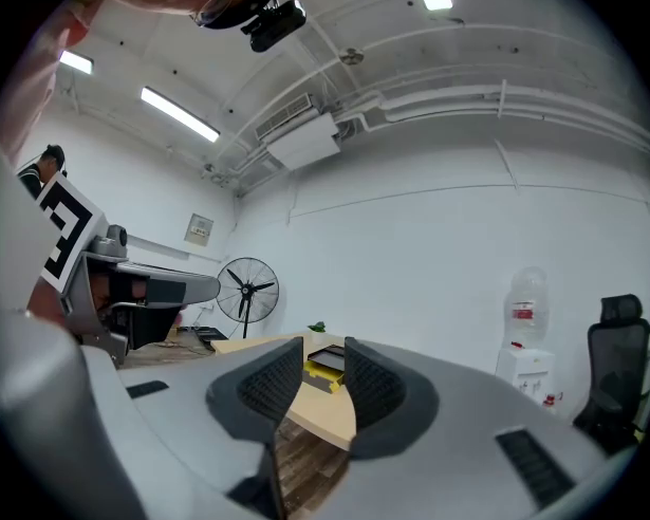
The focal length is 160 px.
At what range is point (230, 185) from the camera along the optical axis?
2735 millimetres

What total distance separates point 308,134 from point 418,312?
2.021 metres

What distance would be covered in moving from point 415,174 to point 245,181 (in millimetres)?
2889

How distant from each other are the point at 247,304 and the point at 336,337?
1.074 m

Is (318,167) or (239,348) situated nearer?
(239,348)

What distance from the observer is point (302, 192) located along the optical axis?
6.924ft

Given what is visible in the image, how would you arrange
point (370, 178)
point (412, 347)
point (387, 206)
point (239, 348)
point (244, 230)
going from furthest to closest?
point (244, 230)
point (370, 178)
point (387, 206)
point (412, 347)
point (239, 348)

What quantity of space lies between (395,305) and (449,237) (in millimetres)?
687

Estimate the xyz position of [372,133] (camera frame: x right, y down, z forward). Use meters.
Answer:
(0.621, -1.660, 1.724)

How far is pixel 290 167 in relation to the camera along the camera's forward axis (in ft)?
6.535

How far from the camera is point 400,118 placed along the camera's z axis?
1.078 m

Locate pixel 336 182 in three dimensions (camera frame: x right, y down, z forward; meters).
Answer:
(0.140, -0.944, 1.819)

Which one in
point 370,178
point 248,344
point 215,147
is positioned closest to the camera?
point 248,344

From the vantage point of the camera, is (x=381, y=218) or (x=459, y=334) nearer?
(x=459, y=334)

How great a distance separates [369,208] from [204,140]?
261.8 centimetres

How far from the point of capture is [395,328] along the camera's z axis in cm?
110.9

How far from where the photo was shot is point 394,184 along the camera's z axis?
55.29 inches

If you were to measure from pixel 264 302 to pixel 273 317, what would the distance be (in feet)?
0.765

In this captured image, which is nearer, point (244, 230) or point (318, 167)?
point (318, 167)

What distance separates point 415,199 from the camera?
1.260 meters

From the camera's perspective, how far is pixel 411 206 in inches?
49.94

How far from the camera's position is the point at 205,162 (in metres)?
2.091

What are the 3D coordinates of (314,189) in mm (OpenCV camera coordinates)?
(-141, -927, 1999)
